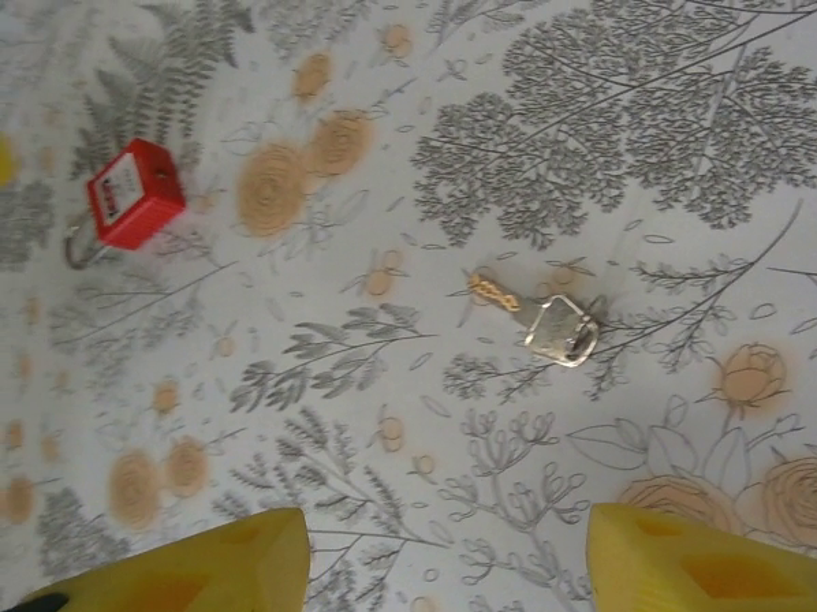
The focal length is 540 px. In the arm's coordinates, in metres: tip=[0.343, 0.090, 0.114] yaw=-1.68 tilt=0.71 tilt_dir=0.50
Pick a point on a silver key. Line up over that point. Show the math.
Silver key: pixel (560, 331)
Going straight down, the gripper lands at: (575, 462)
Gap right in the picture ≈ -0.003 m
Gap up in the picture ≈ 0.046 m
Picture right, in the arm's axes = (cos(yaw), sin(yaw)) = (cos(-1.68), sin(-1.68)) = (-0.109, -0.994)
Picture up, in the arm's axes = (-sin(yaw), cos(yaw)) = (0.994, -0.109)
Move = gap right × picture right + gap up × picture up = -0.003 × (-0.109, -0.994) + 0.046 × (0.994, -0.109) = (0.046, -0.002) m
New position = tip + move = (0.343, 0.090) + (0.046, -0.002) = (0.389, 0.088) m
Distance to move = √(0.046² + (-0.002)²) = 0.046 m
Lined up to begin with (within 0.02 m)? 0.046 ≥ 0.02, so no
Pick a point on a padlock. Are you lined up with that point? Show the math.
Padlock: pixel (134, 197)
Going straight down, the gripper lands at: (575, 462)
Gap right in the picture ≈ -0.208 m
Gap up in the picture ≈ 0.124 m
Picture right, in the arm's axes = (cos(yaw), sin(yaw)) = (cos(-1.68), sin(-1.68)) = (-0.109, -0.994)
Picture up, in the arm's axes = (-sin(yaw), cos(yaw)) = (0.994, -0.109)
Move = gap right × picture right + gap up × picture up = -0.208 × (-0.109, -0.994) + 0.124 × (0.994, -0.109) = (0.146, 0.193) m
New position = tip + move = (0.343, 0.090) + (0.146, 0.193) = (0.489, 0.283) m
Distance to move = √(0.146² + 0.193²) = 0.242 m
Lined up (within 0.02 m)? 0.242 ≥ 0.02, so no
